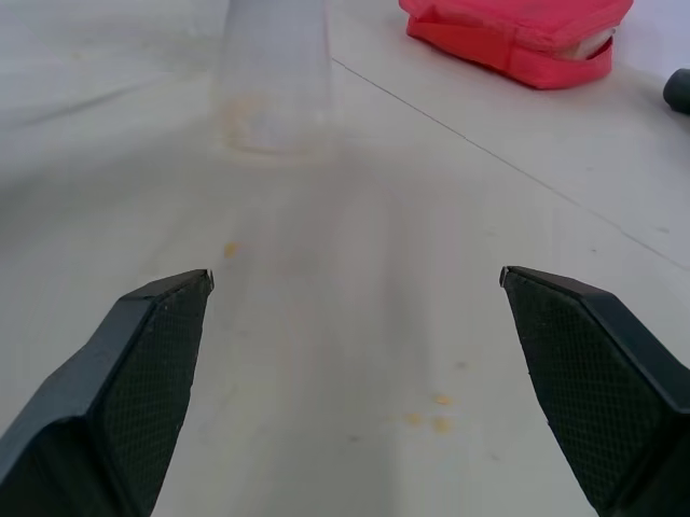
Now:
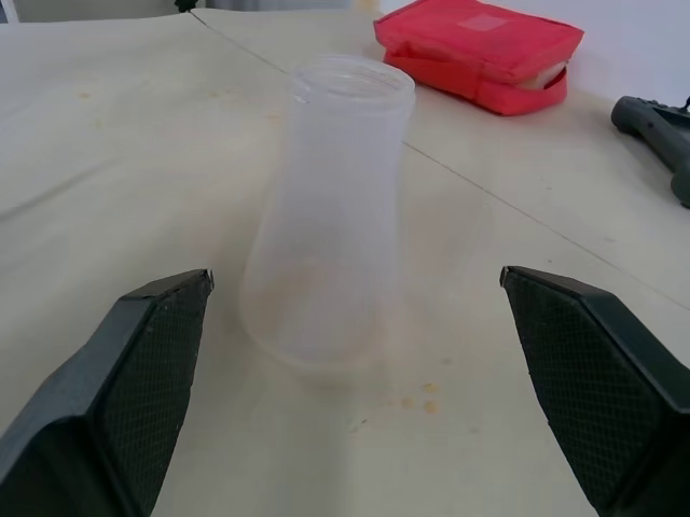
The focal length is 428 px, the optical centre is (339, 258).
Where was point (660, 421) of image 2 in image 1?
on the gripper
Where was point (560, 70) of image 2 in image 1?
[605, 40]
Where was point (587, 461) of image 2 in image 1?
on the gripper
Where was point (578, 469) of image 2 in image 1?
on the gripper
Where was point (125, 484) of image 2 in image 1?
on the gripper
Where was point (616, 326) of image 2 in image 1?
on the gripper
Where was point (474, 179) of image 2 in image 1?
[502, 155]
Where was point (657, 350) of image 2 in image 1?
on the gripper
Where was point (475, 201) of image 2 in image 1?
[502, 180]
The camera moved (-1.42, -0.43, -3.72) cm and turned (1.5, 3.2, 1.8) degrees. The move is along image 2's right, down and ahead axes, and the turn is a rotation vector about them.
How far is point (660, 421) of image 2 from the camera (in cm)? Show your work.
Match in image 1: it moves with the camera, so can't triangulate
Depth by eye: about 5.7 cm
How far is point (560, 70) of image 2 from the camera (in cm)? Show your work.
Match in image 1: (605, 40)
Lens distortion: small
Without the rotation = (605, 40) rotated by (-1.5, -3.2, -1.8) degrees = (563, 53)
Parallax in y = 53 - 70 = -17 px
Pixels from centre = 53 - 258 = -205 px
Depth = (focal length * move down - pixels from centre * move ahead) / parallax = (428 * (-0.43) - (-205) * (-3.72)) / (-17) = (-184.04 - 762.6) / (-17) = -946.64 / (-17) = 55.7 cm
